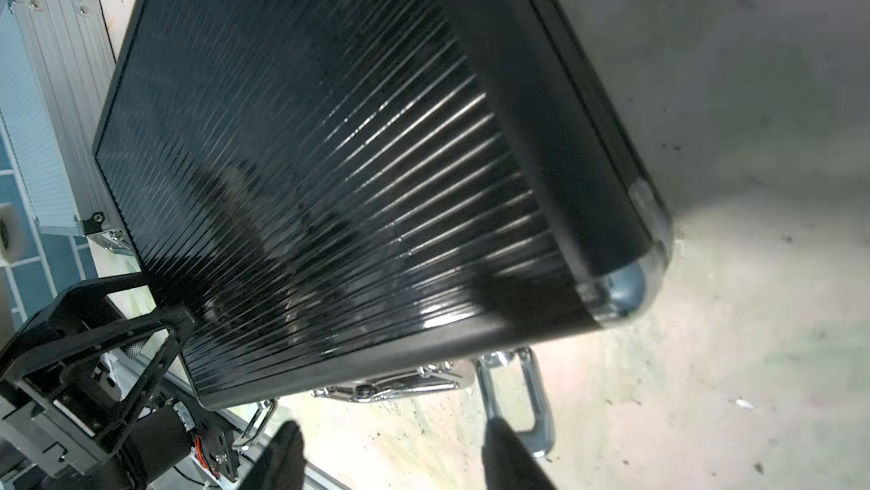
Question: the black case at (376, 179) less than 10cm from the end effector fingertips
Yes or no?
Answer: Yes.

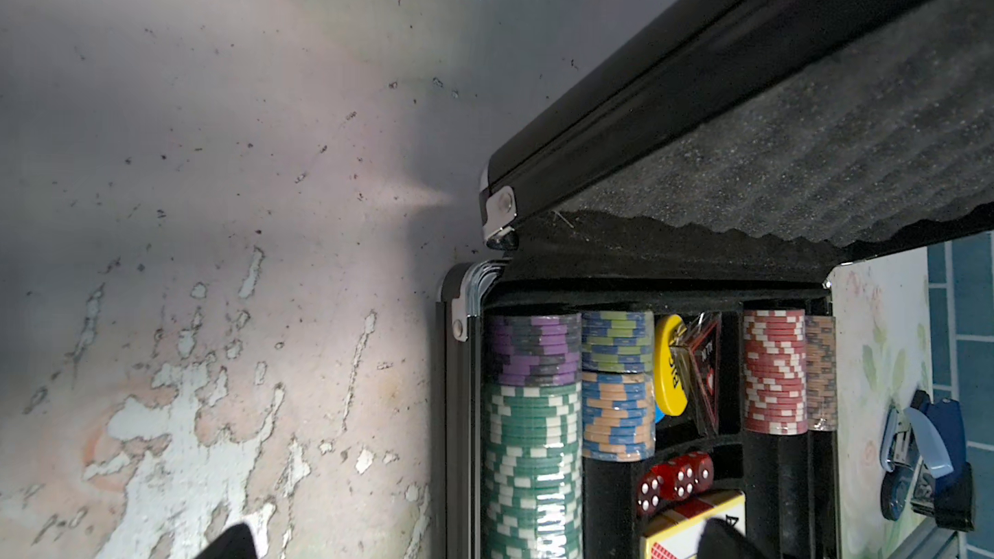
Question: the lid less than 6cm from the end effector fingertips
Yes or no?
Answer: No.

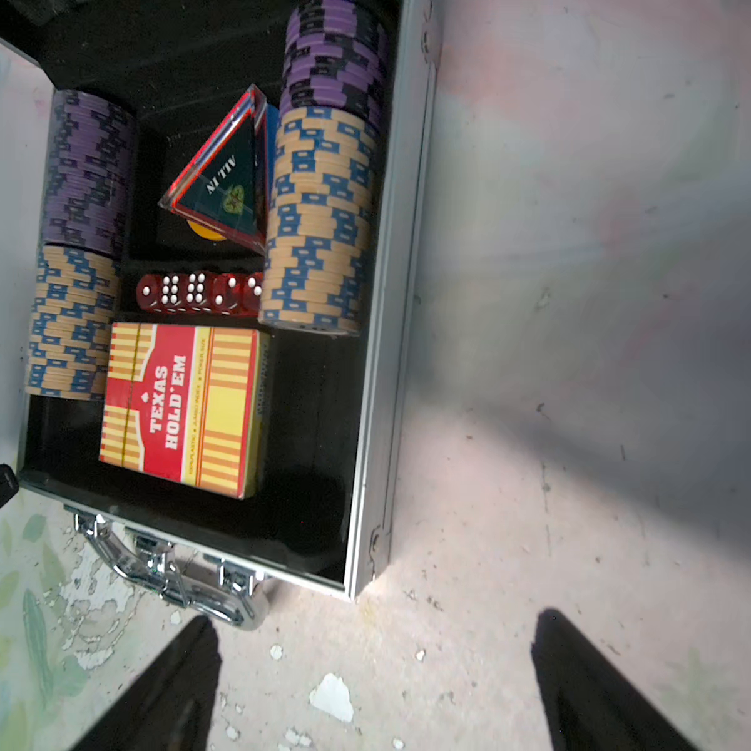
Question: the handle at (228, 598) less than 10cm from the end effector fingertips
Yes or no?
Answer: No.

